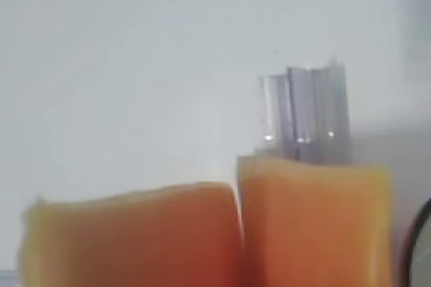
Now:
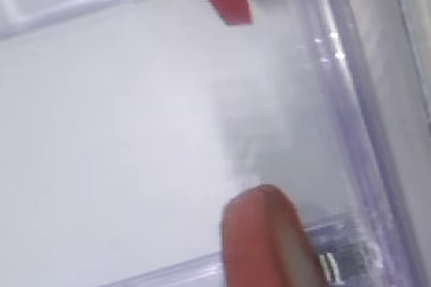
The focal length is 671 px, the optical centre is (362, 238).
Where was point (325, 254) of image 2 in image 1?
out of view
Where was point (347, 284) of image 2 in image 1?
out of view
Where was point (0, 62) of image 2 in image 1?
out of view
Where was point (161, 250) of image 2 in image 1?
out of view
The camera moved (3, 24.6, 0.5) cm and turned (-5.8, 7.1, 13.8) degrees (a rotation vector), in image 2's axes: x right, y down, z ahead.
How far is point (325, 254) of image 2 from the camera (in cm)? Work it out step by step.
In image 1: out of view, so can't triangulate
Depth by eye ~ 26.5 cm
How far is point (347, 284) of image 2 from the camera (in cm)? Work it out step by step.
In image 1: out of view, so can't triangulate
Depth by eye ~ 27.1 cm
